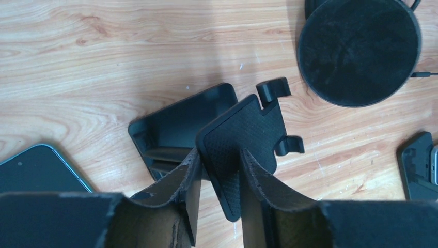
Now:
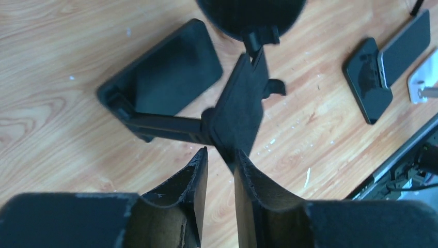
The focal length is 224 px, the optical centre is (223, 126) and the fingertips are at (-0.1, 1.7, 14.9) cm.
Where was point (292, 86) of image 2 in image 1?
[349, 153]
